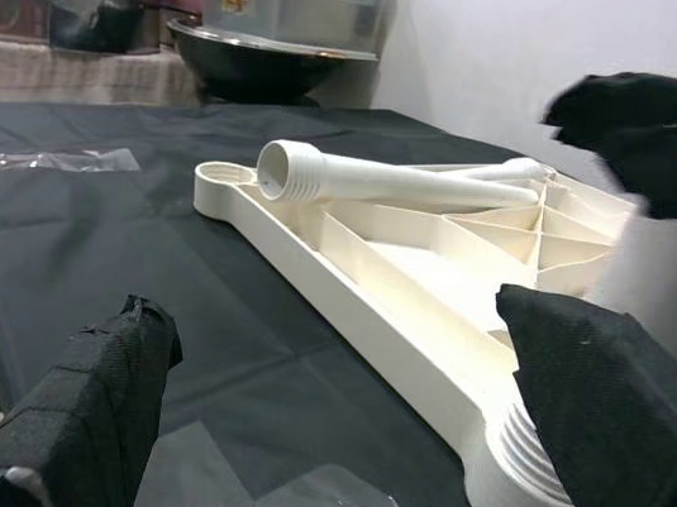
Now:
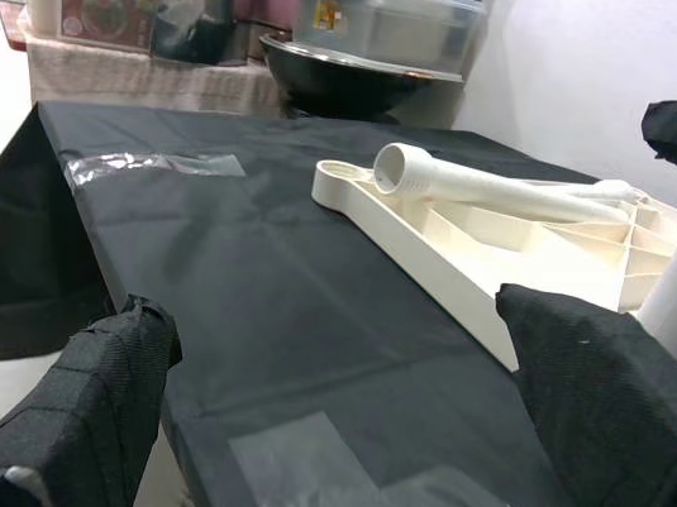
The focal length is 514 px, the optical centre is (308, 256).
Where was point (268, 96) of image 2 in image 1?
[185, 84]
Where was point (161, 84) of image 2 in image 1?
[66, 76]
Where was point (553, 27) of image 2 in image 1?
[459, 1]
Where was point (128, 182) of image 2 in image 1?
[2, 186]
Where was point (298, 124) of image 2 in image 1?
[206, 112]
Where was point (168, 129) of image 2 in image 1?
[60, 125]
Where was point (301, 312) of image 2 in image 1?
[189, 313]
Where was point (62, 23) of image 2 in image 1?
out of view
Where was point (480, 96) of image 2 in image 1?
[395, 74]
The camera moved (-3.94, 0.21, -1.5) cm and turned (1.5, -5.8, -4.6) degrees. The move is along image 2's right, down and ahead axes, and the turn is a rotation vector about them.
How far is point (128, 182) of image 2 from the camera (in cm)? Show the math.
In image 1: (2, 186)
Lens distortion: small
With the camera's turn undone = (2, 186) rotated by (-1.5, 5.8, 4.6) degrees = (75, 182)
Parallax in x = 75 - 128 = -53 px
Pixels from centre = 75 - 308 = -233 px
Depth = (focal length * move right - pixels from centre * move ahead) / parallax = (514 * (-3.94) - (-233) * (-1.5)) / (-53) = (-2025.16 - 349.5) / (-53) = -2374.66 / (-53) = 44.8 cm
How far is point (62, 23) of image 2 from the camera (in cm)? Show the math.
In image 1: out of view, so can't triangulate
Estimated depth ~ 99.2 cm
